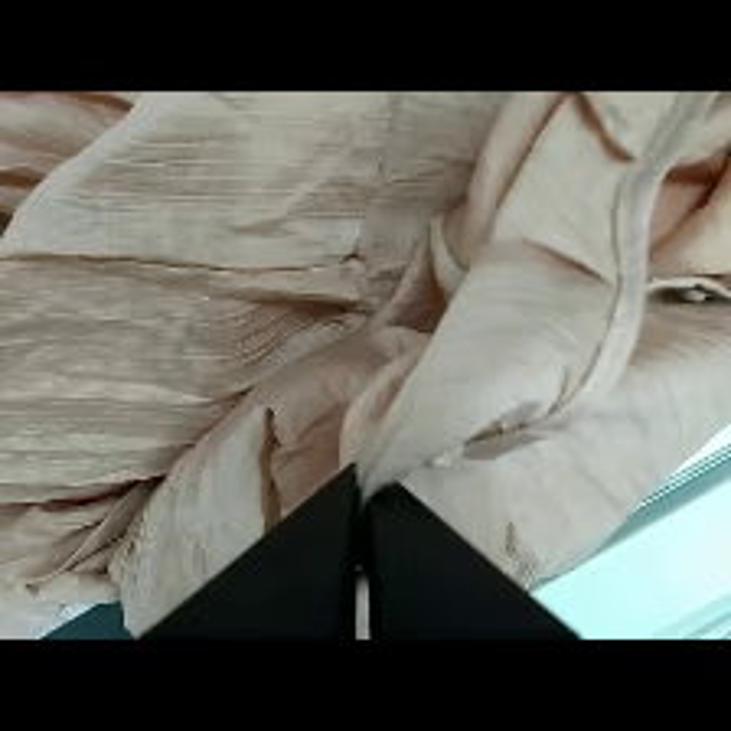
* **the point at column 693, row 494/the point at column 34, row 618 farther from lens:** point at column 693, row 494
* **nearer to lens (the point at column 608, row 566 / the point at column 37, row 566):** point at column 37, row 566
* **distance camera to the point at column 598, row 592 (mm):** 415
* **measured depth of the point at column 66, row 605 (mm):** 337
* **depth at the point at column 690, row 621 (mm):** 427
* **estimated 3D distance, the point at column 693, row 494 to the point at column 608, row 566 (mm):** 57
* **3D dist the point at column 690, row 621 to the point at column 598, row 592 (mm):** 58
* **Distance (the point at column 66, row 605, the point at column 34, row 618) (mm):** 18
